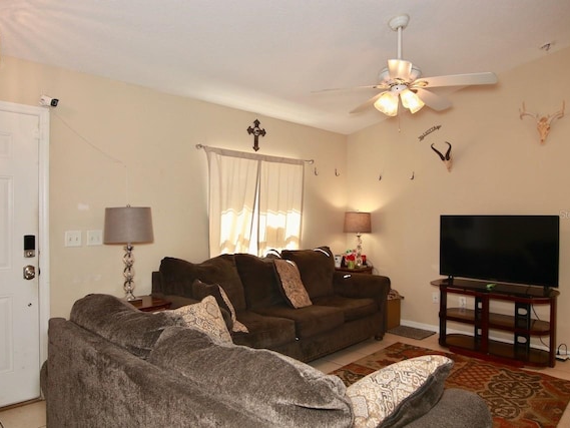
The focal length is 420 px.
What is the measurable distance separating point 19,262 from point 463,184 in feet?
14.4

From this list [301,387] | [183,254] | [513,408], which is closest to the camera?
[301,387]

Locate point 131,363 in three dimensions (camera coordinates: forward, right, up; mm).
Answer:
(1460, -530, -516)

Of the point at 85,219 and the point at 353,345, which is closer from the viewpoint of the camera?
the point at 85,219

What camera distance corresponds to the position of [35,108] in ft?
10.2

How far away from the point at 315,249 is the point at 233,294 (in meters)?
1.74

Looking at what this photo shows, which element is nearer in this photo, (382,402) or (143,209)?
(382,402)

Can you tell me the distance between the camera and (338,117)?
17.1 ft

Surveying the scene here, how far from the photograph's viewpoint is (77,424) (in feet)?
5.89

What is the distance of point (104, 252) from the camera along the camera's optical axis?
347 centimetres

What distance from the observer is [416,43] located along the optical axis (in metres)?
3.60

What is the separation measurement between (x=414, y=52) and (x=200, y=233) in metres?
2.60

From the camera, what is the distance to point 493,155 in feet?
15.0

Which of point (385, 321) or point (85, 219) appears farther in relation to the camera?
point (385, 321)

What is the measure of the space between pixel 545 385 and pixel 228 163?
11.3 feet

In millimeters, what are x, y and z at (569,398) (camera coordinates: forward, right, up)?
(3211, 2172, -1407)

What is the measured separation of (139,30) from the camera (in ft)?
9.35

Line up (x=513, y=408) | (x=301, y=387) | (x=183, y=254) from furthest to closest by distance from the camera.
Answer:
(x=183, y=254)
(x=513, y=408)
(x=301, y=387)

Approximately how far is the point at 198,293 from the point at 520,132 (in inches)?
143

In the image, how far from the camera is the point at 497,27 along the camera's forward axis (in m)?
3.53

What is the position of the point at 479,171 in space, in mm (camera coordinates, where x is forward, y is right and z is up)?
(4684, 2163, 468)

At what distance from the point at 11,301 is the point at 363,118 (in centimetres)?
420

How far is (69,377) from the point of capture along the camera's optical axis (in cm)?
187
